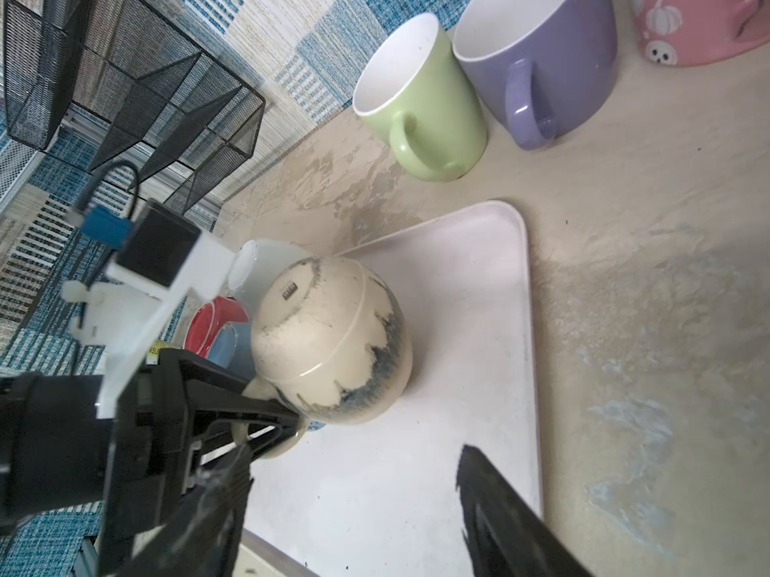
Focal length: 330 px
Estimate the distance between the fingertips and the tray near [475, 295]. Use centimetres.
18.0cm.

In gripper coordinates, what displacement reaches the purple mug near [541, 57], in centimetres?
You'd move 10.8cm to the right, 11.1cm up and 16.5cm forward.

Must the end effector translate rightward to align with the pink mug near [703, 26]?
yes

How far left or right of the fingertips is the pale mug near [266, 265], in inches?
From here, 3.2in to the left.

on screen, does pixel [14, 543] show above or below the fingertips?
In the photo, pixel [14, 543] is below the fingertips.

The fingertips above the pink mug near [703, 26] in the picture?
No.

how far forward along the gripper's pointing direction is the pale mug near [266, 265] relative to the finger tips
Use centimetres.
Looks like 20.8cm.

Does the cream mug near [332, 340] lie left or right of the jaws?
Looks like left.

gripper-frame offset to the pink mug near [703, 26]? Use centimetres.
The hand-frame displacement from the fingertips to the pink mug near [703, 26] is 18.6cm to the right, 12.3cm up and 15.3cm forward.

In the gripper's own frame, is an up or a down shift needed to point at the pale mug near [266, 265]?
In the gripper's own frame, pointing straight at the pale mug near [266, 265] requires the gripper to move down.

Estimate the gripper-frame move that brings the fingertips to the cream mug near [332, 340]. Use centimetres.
In the gripper's frame, the offset from the fingertips to the cream mug near [332, 340] is 1.4cm to the left, 2.4cm down and 9.1cm forward.

